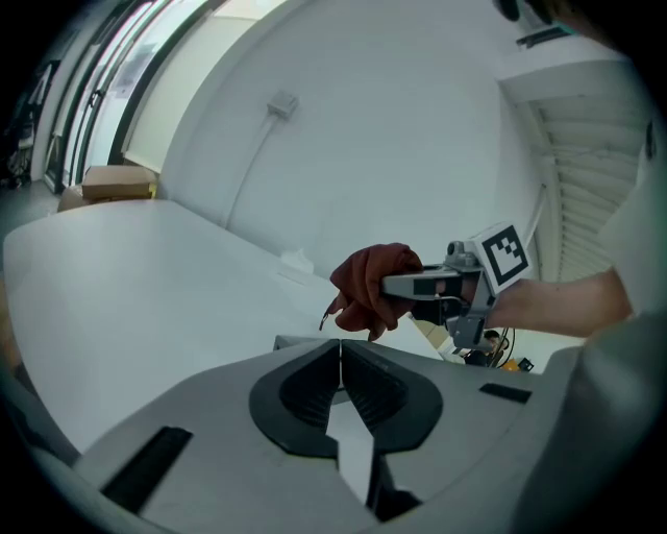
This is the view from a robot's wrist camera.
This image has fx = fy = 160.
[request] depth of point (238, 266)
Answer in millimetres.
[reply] About 365 mm.
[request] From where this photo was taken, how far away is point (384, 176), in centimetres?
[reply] About 55.0 cm.
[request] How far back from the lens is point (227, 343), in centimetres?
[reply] About 18.7 cm.
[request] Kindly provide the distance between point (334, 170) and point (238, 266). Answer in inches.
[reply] About 17.8 in.
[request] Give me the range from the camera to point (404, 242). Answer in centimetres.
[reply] About 66.2 cm.
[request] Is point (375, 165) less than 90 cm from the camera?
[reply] Yes.
